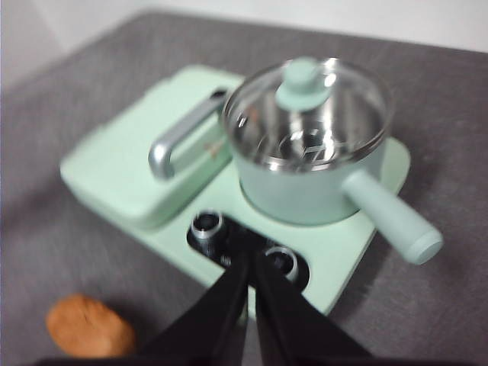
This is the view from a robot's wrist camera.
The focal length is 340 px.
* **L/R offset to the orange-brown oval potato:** Left by 155 mm
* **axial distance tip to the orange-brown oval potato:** 147 mm
